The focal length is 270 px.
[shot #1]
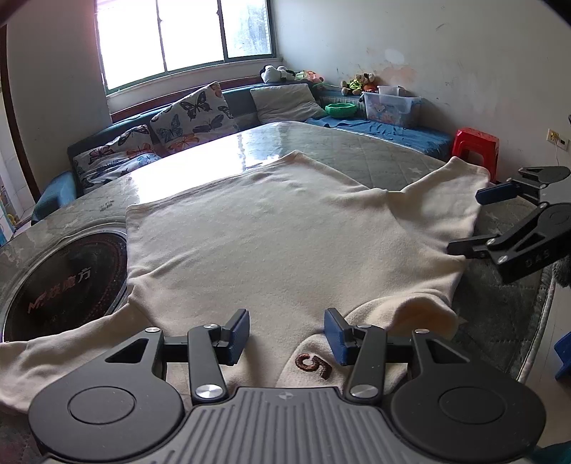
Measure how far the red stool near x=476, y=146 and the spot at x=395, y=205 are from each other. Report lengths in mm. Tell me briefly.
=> That's roughly 1522 millimeters.
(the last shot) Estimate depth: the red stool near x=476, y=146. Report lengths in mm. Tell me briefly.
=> Roughly 1203 millimeters from the viewpoint.
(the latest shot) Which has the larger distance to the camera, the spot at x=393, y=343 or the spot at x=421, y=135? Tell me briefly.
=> Looks like the spot at x=421, y=135.
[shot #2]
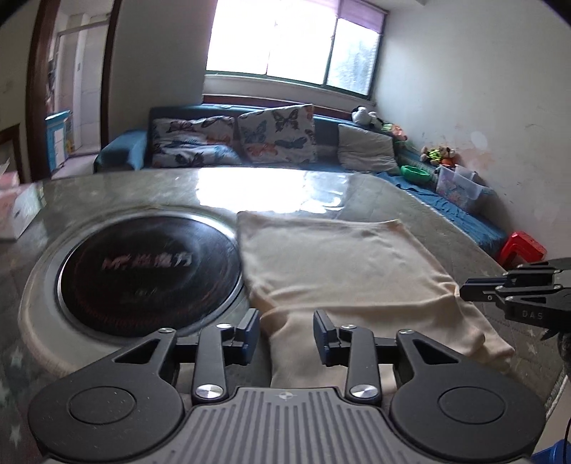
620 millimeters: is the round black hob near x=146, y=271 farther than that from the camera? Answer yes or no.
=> no
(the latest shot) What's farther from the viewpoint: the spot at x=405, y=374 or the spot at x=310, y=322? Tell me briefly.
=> The spot at x=310, y=322 sits farther back.
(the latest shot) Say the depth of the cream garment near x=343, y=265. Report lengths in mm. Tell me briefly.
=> Roughly 320 millimeters from the viewpoint.
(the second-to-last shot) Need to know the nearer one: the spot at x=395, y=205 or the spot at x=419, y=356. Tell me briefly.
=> The spot at x=419, y=356 is nearer.
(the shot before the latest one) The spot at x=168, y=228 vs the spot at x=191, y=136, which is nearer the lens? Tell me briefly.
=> The spot at x=168, y=228, by the look of it.
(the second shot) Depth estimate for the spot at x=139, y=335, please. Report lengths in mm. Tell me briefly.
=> 195 millimeters.
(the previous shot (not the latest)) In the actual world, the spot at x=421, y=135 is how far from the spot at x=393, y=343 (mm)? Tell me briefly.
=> Roughly 1865 millimeters.
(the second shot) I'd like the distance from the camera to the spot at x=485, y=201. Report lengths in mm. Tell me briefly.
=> Around 1650 millimeters.
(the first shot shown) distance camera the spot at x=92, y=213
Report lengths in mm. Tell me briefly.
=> Looks like 366 millimeters.
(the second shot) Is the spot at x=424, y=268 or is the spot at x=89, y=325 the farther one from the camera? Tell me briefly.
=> Probably the spot at x=424, y=268.
